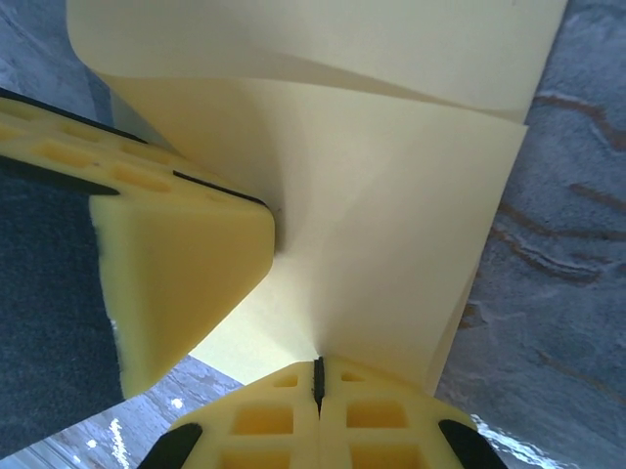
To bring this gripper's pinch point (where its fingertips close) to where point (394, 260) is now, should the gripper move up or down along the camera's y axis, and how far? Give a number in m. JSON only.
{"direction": "up", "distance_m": 0.030}

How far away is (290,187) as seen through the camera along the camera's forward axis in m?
0.082

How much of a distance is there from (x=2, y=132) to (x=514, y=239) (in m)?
0.086

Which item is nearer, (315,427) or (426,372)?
(315,427)

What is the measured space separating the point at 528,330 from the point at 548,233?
0.76 inches

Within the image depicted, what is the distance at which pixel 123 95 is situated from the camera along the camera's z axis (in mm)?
96

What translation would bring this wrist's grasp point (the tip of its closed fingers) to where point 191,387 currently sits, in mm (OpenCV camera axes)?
(-44, 18, 40)

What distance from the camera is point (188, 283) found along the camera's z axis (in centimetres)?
6.5

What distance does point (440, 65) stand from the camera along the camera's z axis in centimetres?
6.0

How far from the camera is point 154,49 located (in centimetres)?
8.6

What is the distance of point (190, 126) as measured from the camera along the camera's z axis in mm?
89

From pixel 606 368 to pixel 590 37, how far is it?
0.175 feet

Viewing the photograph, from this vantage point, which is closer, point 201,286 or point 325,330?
point 201,286

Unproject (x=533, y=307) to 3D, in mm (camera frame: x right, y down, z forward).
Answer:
(39, 13, 67)

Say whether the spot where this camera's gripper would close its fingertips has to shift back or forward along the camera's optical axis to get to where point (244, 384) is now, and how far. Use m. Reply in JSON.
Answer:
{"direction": "forward", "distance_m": 0.024}

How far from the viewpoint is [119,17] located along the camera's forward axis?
87mm

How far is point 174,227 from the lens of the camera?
6.0 centimetres

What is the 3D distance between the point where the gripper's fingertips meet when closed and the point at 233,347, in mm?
32

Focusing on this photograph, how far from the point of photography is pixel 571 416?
0.071 m

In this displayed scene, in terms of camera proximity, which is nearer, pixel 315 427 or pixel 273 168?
pixel 315 427

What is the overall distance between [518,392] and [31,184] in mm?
89

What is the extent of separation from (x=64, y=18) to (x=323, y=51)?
7.4 centimetres

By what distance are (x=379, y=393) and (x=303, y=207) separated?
0.040 metres

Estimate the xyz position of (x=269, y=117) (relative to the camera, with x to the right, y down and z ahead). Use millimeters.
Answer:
(-9, -24, 78)

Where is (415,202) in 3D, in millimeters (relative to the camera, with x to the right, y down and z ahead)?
(19, -6, 70)
